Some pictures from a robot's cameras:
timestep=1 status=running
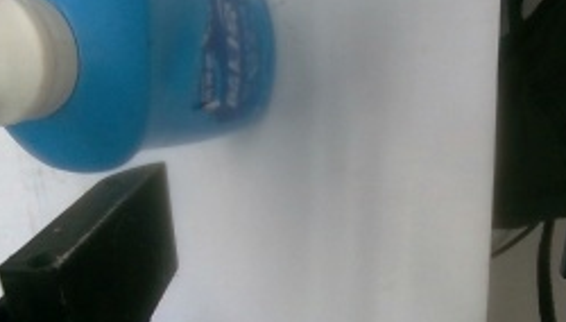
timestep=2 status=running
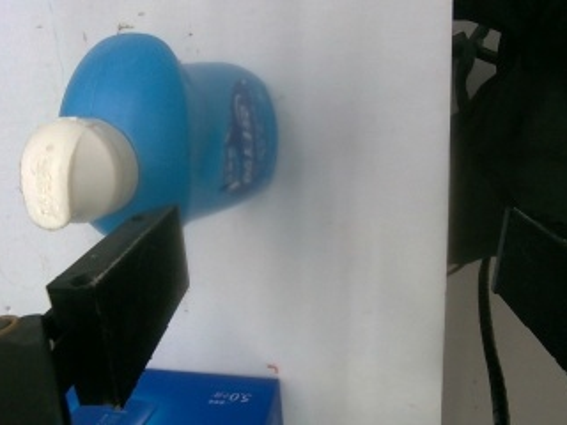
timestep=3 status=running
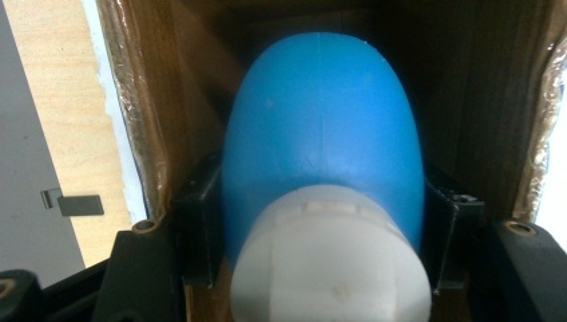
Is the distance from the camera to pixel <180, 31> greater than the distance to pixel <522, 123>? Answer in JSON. {"answer": true}
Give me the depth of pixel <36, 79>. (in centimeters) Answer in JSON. {"answer_cm": 25.7}
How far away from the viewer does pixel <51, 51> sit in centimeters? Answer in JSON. {"answer_cm": 24.8}
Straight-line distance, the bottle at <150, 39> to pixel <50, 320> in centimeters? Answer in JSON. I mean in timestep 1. {"answer_cm": 9.6}
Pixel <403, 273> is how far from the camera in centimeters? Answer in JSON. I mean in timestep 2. {"answer_cm": 30.3}
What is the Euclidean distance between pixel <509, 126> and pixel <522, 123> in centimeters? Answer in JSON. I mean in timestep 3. {"answer_cm": 0.5}
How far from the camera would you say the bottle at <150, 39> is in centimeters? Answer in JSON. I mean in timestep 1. {"answer_cm": 14.6}
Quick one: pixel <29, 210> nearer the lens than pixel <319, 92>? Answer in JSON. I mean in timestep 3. {"answer": false}
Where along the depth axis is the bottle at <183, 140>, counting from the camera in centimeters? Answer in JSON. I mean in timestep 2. {"answer_cm": 14.8}
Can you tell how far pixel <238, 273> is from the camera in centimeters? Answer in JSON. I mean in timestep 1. {"answer_cm": 32.7}
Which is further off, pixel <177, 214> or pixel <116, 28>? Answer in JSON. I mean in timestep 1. {"answer": "pixel <177, 214>"}
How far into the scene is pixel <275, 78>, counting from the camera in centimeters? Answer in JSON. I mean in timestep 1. {"answer_cm": 29.6}
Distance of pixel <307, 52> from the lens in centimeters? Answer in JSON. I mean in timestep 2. {"answer_cm": 27.8}
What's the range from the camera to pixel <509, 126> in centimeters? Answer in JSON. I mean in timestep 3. {"answer_cm": 7.7}
